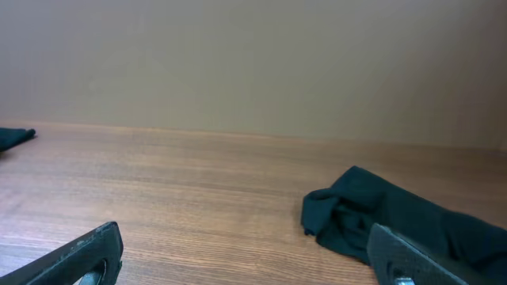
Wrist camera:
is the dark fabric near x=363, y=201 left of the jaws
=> no
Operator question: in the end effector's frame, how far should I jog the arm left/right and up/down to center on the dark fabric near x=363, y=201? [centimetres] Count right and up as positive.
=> [14.6, -14.0]
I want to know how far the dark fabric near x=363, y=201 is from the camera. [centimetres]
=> 33.6
